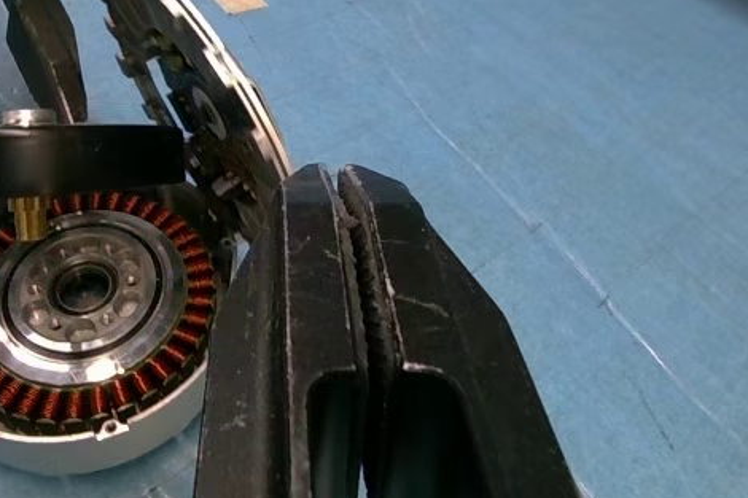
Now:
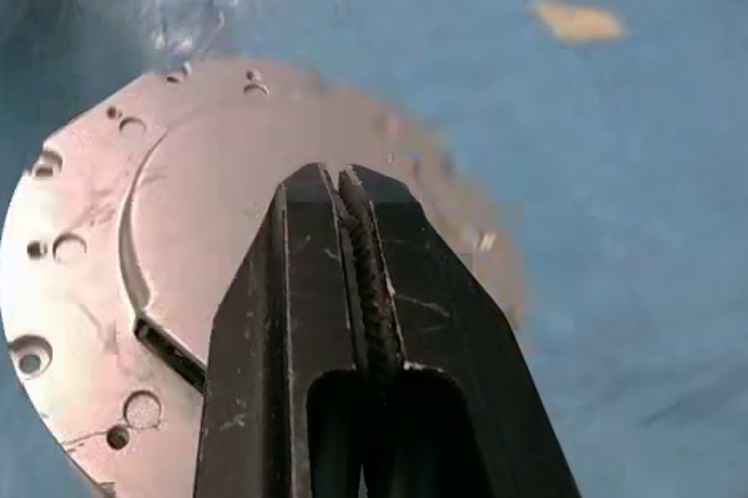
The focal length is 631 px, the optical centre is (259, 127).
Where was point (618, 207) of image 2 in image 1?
hidden
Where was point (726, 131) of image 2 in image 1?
[322, 56]
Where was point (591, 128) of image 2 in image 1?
[247, 64]
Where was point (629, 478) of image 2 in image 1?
hidden
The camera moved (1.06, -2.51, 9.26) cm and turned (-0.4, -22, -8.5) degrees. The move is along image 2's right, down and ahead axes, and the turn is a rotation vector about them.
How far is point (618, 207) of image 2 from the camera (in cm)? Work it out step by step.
In image 1: hidden, so can't triangulate
Depth by eye ≈ 17.5 cm
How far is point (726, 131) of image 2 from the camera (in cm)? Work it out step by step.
In image 1: (322, 56)
Lens distortion: too large to triangulate
Depth by eye ≈ 19.1 cm
